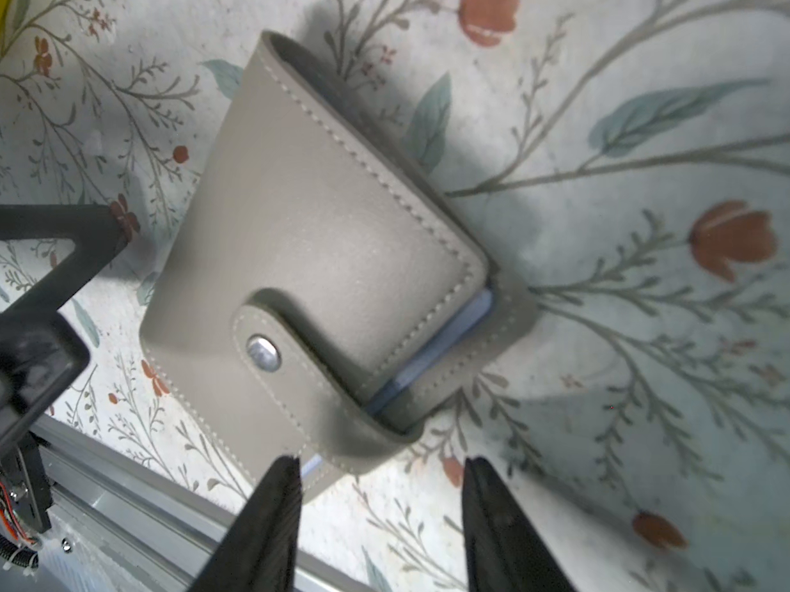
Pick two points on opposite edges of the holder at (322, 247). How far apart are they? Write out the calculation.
True size ~ 7.9 cm
Edges: (201, 174), (423, 426)
Apparent size = sqrt((423 - 201)**2 + (426 - 174)**2) = 336 px
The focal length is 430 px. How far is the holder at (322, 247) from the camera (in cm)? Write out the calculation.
Distance from the camera = focal length * true size / apparent size = 430 * 7.9 / 336 = 10.1 cm
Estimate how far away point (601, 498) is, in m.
0.09
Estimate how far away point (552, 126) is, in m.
0.08
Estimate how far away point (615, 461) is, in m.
0.09
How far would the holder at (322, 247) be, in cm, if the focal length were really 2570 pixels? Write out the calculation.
Distance from the camera = focal length * true size / apparent size = 2570 * 7.9 / 336 = 60.4 cm
